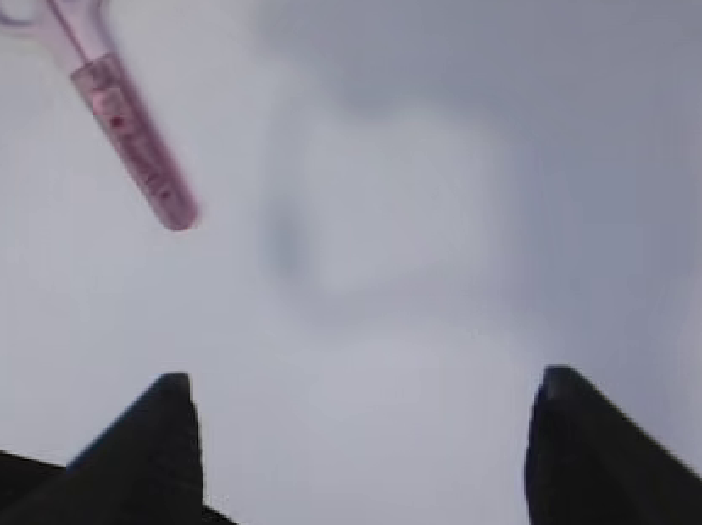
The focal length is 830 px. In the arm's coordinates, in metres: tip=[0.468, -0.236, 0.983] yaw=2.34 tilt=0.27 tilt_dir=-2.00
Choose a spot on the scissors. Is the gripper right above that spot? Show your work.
Scissors: pixel (65, 22)
Where the gripper would land: (401, 200)
Offset right in the picture ≈ -0.124 m
Offset up in the picture ≈ 0.064 m
Picture right, in the arm's axes = (cos(yaw), sin(yaw)) = (cos(2.34), sin(2.34)) = (-0.696, 0.718)
Picture up, in the arm's axes = (-sin(yaw), cos(yaw)) = (-0.718, -0.696)
Move = offset right · picture right + offset up · picture up = -0.124 · (-0.696, 0.718) + 0.064 · (-0.718, -0.696) = (0.040, -0.134) m
New position = tip + move = (0.468, -0.236) + (0.040, -0.134) = (0.508, -0.370) m
Distance to move = √(0.040² + (-0.134)²) = 0.140 m
Lined up (within 0.02 m)? 0.140 ≥ 0.02, so no
